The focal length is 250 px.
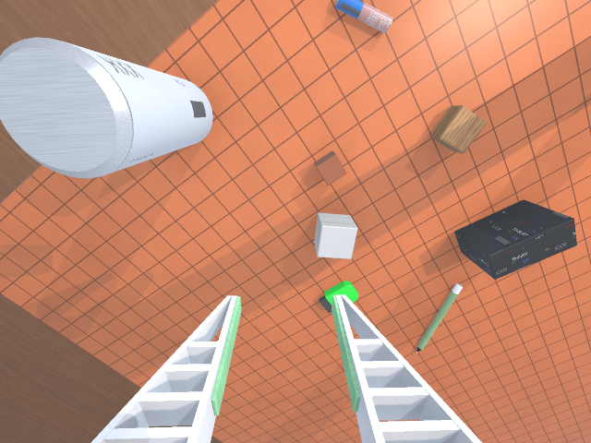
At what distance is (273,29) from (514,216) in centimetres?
28.3

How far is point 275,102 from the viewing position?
222 mm

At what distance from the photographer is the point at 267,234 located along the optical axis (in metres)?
0.273

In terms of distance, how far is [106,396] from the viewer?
4.326ft

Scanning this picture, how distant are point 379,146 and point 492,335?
313mm

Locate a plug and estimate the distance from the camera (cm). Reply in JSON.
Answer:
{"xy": [339, 289], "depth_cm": 29.2}

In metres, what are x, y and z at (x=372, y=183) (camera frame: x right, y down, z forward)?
(0.077, -0.038, 0.254)

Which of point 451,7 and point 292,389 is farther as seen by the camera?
point 292,389

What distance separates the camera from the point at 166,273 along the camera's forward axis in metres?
0.289

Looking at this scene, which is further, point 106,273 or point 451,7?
point 106,273

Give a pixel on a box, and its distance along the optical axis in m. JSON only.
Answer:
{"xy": [516, 238], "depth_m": 0.230}

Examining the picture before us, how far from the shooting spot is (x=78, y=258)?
0.278 metres

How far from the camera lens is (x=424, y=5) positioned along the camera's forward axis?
19.8cm

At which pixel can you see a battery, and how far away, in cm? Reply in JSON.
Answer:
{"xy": [366, 14], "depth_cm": 19.1}

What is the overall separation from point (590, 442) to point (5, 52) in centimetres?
87.4

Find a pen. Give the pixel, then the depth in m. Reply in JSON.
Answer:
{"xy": [440, 317], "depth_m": 0.318}

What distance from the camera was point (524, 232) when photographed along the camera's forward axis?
231 millimetres

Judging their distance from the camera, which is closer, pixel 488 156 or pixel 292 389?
pixel 488 156

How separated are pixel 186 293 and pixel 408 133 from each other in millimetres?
297

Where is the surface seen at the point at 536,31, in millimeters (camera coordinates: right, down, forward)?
(197, -155, 207)

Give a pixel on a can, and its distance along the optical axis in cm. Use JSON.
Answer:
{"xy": [94, 108], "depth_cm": 10.0}

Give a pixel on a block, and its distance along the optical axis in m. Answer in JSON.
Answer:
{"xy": [334, 235], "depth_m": 0.238}

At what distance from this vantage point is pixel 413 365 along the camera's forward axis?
36.3 cm
